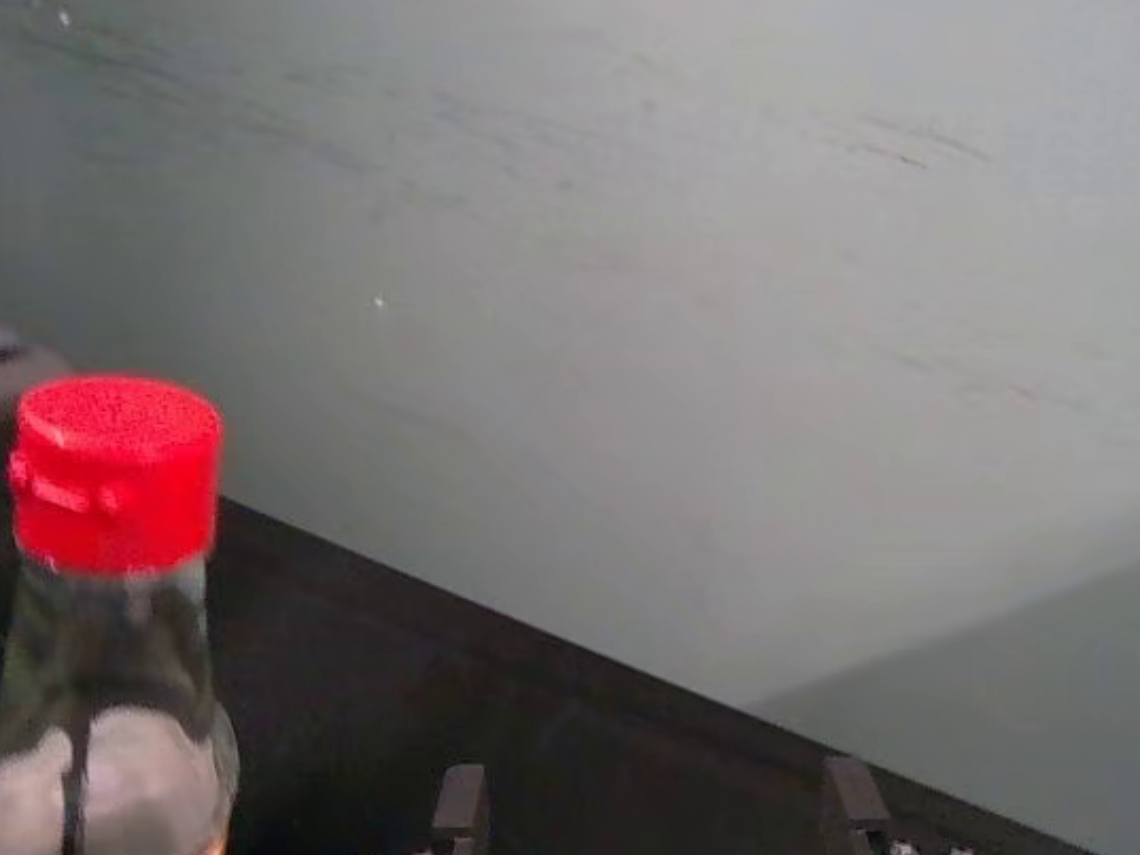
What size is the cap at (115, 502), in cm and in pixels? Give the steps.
Physical size ≈ 3.3 cm
Endpoints: (115, 376), (115, 573)
Size in the image = 573 - 376 = 197 px
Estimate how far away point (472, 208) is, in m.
0.648
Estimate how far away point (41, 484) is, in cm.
12.2
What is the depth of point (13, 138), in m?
0.731
